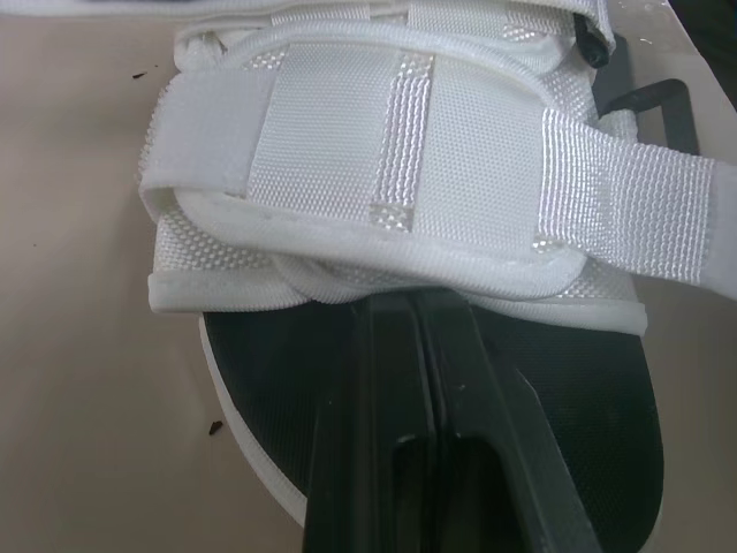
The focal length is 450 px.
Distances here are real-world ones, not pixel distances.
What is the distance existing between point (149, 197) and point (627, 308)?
0.107 meters

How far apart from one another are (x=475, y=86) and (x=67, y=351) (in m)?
0.102

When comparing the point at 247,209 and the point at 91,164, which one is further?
the point at 91,164

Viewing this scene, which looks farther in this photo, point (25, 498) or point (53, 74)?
point (53, 74)

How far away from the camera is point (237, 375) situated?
0.318 ft

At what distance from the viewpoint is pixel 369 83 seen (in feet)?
0.275

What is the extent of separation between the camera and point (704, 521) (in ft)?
0.282

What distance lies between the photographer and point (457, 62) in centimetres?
8.7

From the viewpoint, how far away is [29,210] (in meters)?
0.117

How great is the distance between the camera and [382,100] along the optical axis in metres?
0.082

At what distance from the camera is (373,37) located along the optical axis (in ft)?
0.284

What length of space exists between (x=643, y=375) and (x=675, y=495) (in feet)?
0.079

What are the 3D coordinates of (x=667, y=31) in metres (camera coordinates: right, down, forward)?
(0.127, -0.104, 0.190)

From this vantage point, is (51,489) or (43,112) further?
(43,112)

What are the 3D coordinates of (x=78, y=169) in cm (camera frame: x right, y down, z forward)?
(-8.0, -2.9, 12.4)

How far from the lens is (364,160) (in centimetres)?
7.9

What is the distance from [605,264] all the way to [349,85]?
6.3cm

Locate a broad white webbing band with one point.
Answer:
(481, 150)
